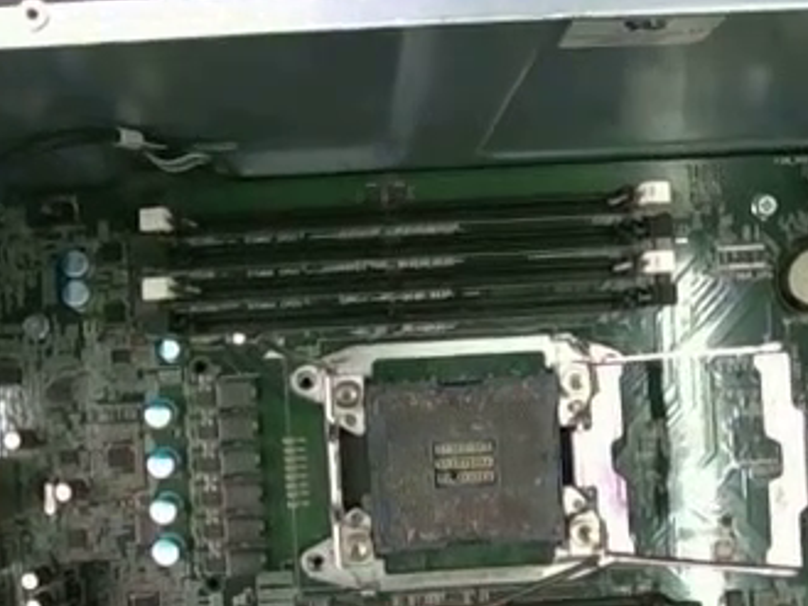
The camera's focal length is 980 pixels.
- For the shiny plate at (708,460) to come late in a sideways sweep across the picture, which side should the sweep start on, left or right?
- left
- Splitting the image down the middle, would the left piece hold less or more of the shiny plate at (708,460) than the right piece?
- less
